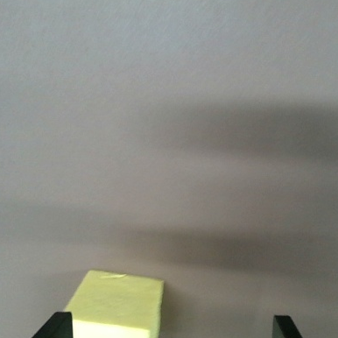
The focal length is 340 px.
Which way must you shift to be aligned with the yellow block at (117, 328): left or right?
Left for the yellow block at (117, 328).

